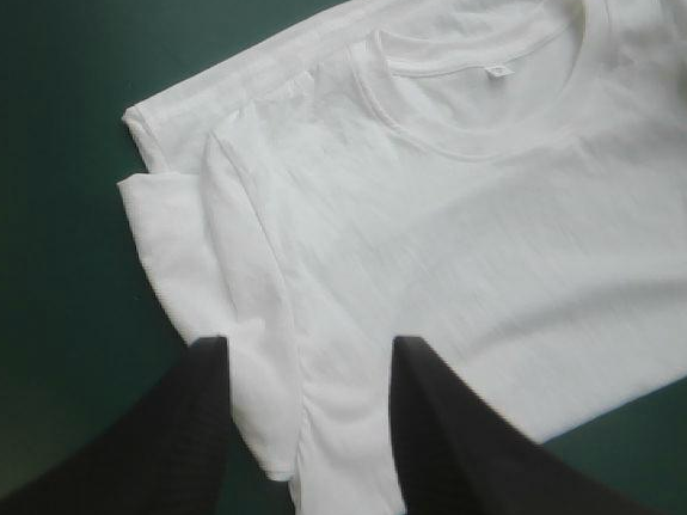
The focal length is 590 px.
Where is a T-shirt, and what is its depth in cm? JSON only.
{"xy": [477, 191], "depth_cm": 39.8}
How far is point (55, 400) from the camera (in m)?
0.34
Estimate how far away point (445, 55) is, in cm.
42.7
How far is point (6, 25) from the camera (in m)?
0.40
